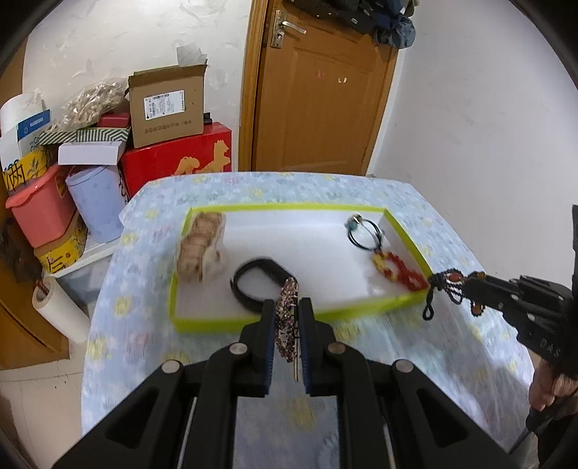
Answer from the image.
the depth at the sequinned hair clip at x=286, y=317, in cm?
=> approx. 12.2 centimetres
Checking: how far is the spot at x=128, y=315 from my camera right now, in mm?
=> approx. 175 millimetres
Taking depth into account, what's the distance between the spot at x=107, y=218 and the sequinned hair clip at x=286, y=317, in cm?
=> approx. 70.0 centimetres
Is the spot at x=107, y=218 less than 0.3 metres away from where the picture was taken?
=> no
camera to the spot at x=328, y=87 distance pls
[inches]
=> approx. 33.3 inches
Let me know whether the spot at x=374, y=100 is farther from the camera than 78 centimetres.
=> yes
